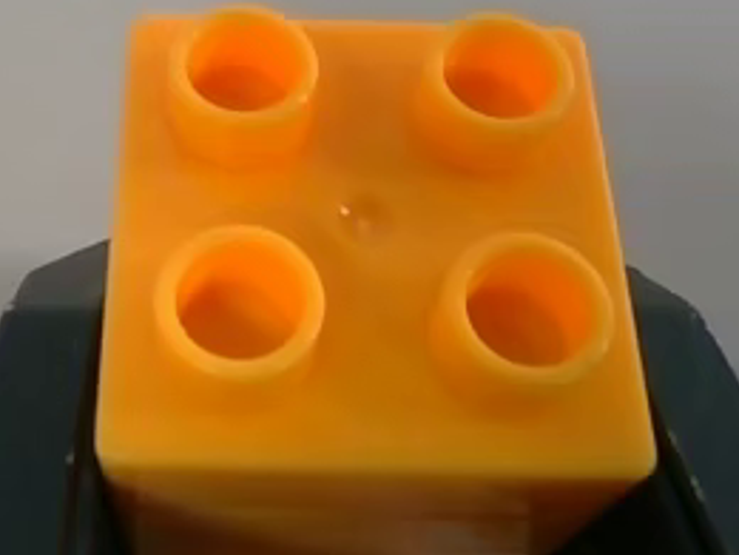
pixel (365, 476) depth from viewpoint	6.7 cm
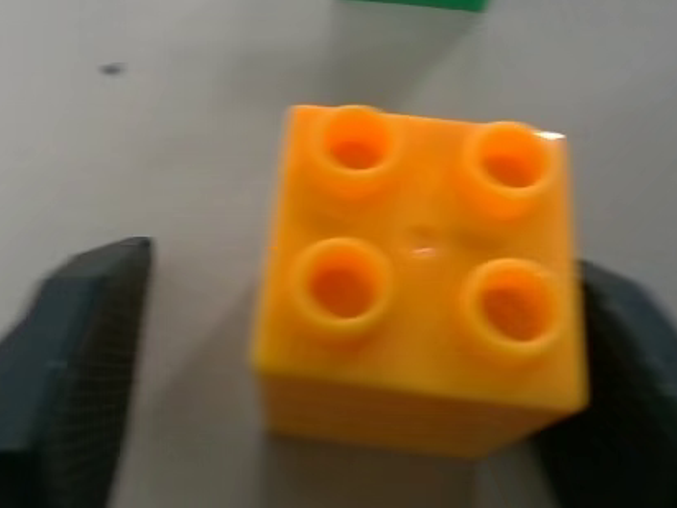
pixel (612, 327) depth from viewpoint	8.3 cm
